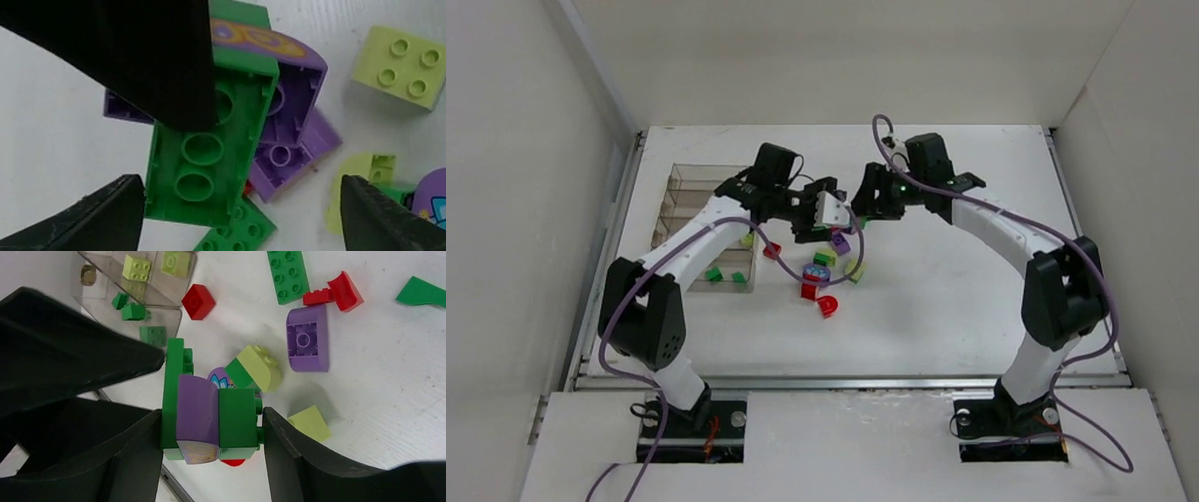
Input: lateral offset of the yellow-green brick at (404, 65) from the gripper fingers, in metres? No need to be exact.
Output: 0.08 right
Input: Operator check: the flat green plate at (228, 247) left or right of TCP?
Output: left
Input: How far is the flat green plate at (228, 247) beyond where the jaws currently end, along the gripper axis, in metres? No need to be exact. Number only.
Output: 0.06
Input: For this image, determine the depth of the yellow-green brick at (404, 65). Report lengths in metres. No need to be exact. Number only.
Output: 0.24
